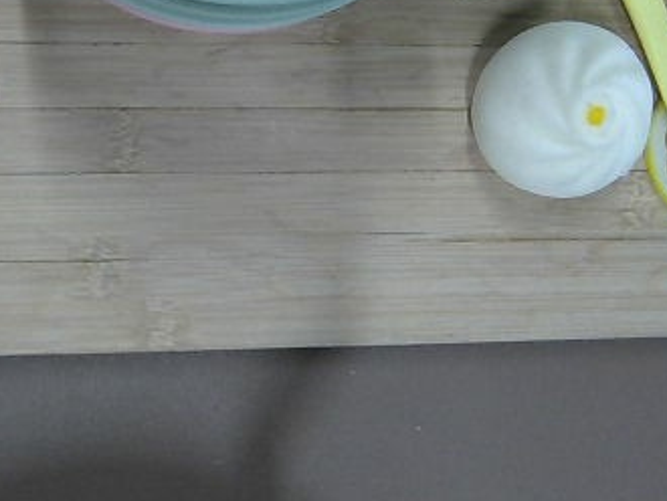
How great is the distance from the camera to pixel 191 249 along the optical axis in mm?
327

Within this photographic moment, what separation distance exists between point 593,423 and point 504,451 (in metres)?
0.04

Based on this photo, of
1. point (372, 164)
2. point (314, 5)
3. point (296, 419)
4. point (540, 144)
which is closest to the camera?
point (314, 5)

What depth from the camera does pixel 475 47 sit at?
0.34 metres

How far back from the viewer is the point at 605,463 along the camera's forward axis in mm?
395

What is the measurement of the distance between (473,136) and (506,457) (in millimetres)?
130

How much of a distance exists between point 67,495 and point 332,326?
0.389 ft

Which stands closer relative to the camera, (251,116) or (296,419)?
(251,116)

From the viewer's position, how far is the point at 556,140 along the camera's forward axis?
0.31m

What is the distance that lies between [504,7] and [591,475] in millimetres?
188

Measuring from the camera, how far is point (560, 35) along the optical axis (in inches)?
12.48

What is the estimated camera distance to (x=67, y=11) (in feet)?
0.99

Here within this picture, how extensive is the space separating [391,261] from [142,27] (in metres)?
0.12

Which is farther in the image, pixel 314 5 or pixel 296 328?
pixel 296 328

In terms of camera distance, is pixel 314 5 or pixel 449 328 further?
pixel 449 328

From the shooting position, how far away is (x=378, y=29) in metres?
0.33

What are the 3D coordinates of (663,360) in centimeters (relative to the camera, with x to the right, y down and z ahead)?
(12.8, 4.2, 39.2)

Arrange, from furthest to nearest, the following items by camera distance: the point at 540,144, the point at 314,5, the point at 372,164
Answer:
the point at 372,164
the point at 540,144
the point at 314,5

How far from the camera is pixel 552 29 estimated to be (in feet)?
1.05

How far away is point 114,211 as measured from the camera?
318 millimetres

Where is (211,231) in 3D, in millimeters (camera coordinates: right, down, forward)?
(-43, -7, 328)

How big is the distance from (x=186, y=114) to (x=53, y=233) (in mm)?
62

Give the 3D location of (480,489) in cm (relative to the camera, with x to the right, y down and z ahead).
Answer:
(5.6, 9.3, 38.6)
